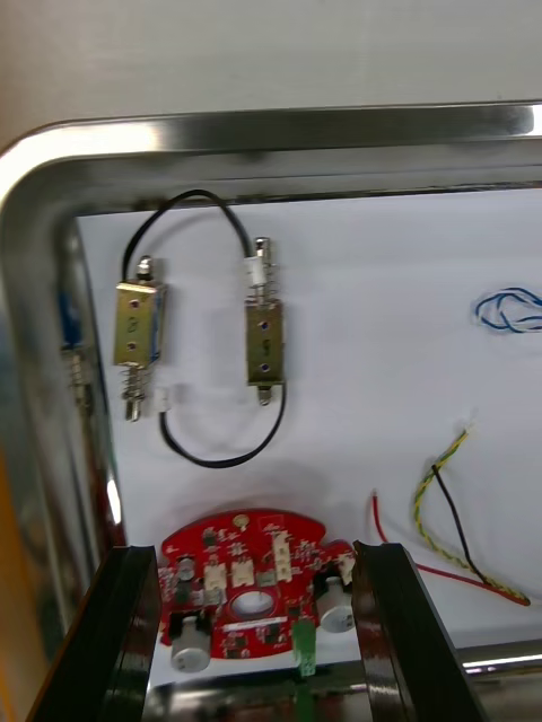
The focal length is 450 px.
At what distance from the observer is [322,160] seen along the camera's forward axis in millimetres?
138

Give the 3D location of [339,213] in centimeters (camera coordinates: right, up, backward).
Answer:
(2.9, 5.1, -16.4)

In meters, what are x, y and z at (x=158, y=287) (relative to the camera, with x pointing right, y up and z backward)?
(-0.036, 0.022, -0.158)

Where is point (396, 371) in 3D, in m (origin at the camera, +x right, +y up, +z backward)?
(0.055, -0.009, -0.179)

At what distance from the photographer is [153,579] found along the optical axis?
9.7 cm

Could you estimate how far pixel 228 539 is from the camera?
0.174 m

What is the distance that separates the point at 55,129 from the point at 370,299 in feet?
0.394

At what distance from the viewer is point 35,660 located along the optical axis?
162 mm

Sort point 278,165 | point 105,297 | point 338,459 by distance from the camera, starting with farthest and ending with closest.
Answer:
point 338,459 → point 105,297 → point 278,165

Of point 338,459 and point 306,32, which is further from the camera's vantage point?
point 338,459

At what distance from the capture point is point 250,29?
0.152 metres

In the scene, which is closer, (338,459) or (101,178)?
(101,178)

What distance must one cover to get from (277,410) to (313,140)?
99mm

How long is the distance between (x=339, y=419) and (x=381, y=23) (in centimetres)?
14.6

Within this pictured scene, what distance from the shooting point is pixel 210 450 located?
0.180 m

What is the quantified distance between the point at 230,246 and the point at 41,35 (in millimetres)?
94

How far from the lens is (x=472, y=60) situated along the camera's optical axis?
15.9 cm

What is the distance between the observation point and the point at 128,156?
0.421 feet

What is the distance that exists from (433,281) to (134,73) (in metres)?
0.132

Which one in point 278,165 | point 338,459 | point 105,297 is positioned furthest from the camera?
point 338,459

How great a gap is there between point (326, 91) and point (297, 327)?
8.6 cm

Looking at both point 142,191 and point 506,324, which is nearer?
point 142,191

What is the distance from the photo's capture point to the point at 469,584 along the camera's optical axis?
0.668 feet
